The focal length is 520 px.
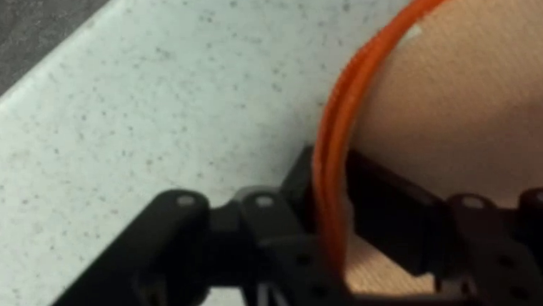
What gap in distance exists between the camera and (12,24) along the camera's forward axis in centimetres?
109.9

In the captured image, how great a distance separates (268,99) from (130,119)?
46 mm

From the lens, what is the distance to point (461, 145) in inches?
6.33

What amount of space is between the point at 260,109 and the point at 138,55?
4.1cm

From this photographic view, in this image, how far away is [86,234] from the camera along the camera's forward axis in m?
0.189

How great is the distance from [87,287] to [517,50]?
4.95 inches

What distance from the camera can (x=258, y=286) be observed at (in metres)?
0.117

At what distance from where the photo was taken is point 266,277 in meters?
0.106

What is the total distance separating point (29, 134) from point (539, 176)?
16.2 cm

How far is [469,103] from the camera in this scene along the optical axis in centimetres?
15.5

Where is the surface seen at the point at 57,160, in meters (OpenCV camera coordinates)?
(-0.074, 0.003, 0.177)

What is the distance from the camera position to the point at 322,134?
0.153 m

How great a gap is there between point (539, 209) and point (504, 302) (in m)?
0.043

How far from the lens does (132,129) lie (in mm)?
170

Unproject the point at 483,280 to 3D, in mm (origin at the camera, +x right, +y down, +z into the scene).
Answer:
(36, 22, 96)

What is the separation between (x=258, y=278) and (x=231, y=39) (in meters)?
0.073

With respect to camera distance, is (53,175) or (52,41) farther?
(52,41)

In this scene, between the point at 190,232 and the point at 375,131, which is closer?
the point at 190,232

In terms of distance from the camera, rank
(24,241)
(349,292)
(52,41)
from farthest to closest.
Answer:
(52,41), (24,241), (349,292)

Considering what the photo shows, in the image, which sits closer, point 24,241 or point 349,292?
point 349,292

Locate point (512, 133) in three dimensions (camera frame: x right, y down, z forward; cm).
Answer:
(6.9, -0.6, 15.8)

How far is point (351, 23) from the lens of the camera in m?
0.151

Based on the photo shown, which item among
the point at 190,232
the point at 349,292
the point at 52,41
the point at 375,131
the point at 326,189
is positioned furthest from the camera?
the point at 52,41
